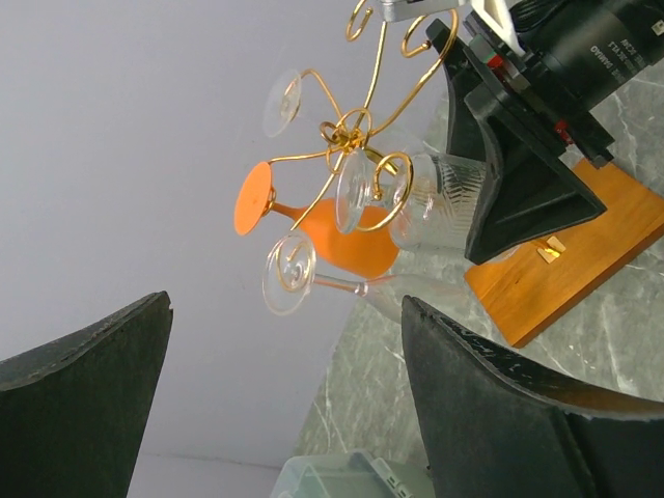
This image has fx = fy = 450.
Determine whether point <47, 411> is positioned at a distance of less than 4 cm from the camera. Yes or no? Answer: no
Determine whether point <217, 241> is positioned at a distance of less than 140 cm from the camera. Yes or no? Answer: yes
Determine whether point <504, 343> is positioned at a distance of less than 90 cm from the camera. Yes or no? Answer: yes
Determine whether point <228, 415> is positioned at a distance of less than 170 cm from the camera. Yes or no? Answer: yes
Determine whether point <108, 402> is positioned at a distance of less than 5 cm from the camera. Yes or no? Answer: no
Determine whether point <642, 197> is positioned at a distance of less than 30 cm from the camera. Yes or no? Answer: no
